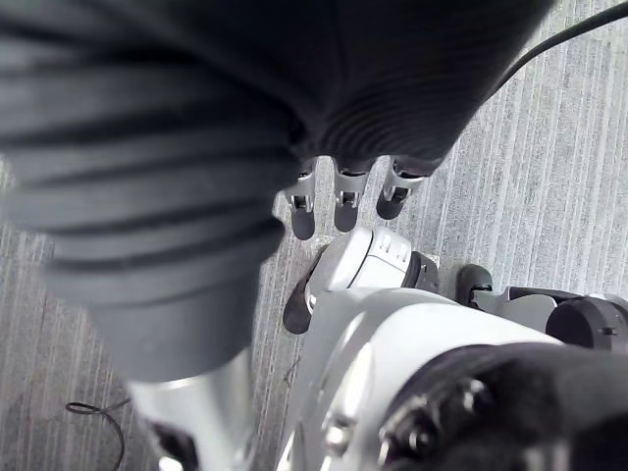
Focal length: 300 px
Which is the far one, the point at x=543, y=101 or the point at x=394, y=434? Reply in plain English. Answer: It's the point at x=543, y=101.
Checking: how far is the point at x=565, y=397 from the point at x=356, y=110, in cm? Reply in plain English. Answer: Approximately 7.6 cm.
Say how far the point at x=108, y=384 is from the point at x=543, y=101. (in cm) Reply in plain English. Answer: I get 101.0 cm.
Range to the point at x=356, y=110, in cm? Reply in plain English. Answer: It's roughly 6.9 cm from the lens.
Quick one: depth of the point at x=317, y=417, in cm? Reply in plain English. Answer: 10.6 cm.
